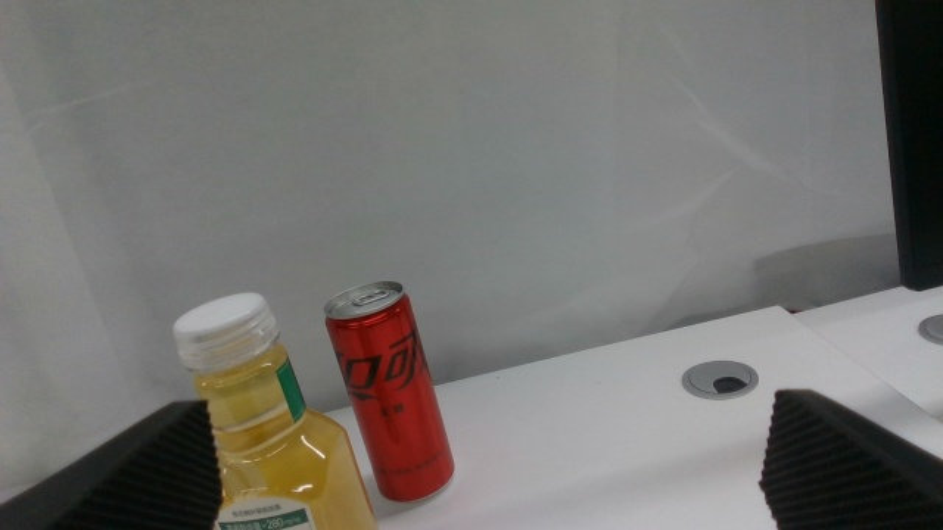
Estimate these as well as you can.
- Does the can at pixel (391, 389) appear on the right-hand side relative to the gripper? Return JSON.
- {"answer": false}
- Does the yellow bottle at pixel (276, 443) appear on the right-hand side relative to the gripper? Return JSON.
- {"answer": false}
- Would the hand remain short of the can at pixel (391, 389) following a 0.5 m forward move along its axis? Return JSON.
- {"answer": false}
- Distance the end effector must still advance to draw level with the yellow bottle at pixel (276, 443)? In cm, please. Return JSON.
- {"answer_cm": 14.4}
